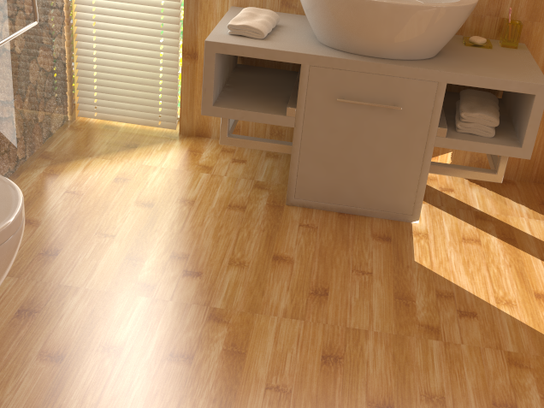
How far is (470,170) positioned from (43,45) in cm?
161

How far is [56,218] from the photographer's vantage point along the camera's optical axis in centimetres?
253

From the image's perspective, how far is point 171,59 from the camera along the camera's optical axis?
3.07 meters

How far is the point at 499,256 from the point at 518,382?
653 millimetres

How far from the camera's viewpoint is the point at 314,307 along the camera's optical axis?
7.26ft

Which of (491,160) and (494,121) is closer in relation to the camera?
(494,121)

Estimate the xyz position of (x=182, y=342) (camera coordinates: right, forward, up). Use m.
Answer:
(-0.24, 2.03, -0.37)

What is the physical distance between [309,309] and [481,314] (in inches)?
20.5

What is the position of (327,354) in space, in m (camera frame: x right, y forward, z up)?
(0.15, 2.03, -0.40)

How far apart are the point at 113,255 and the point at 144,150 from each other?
0.78 meters

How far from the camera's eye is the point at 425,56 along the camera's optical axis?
8.30ft

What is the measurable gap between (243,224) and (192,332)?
0.61m

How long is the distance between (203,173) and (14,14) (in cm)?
87

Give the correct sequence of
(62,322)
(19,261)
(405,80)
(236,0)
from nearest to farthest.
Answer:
(62,322) → (19,261) → (405,80) → (236,0)

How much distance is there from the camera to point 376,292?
231 centimetres

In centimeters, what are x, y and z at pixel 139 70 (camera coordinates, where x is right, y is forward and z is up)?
(-54, 310, 55)

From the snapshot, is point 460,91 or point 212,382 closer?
point 212,382

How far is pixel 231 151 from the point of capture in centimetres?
312

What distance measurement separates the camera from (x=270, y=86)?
2.84 m

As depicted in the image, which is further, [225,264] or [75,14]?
[75,14]

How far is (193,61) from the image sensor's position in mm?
3067

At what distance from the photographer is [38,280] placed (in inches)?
87.1

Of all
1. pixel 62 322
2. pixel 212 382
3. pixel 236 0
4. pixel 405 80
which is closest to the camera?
pixel 212 382
